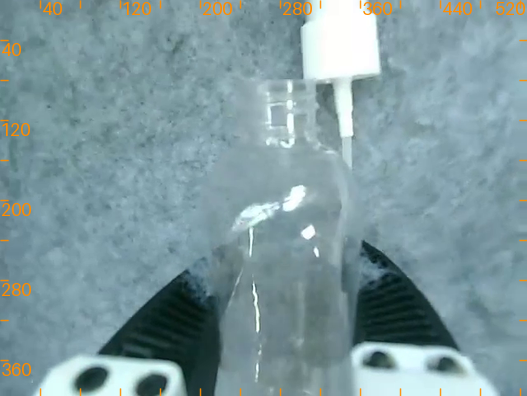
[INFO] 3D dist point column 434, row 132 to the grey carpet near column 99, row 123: 11 cm
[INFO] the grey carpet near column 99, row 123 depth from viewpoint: 13 cm
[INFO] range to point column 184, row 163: 13 cm
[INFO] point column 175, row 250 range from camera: 14 cm
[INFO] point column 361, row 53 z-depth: 10 cm
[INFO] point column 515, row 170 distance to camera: 13 cm
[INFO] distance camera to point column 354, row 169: 13 cm
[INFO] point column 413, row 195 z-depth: 13 cm
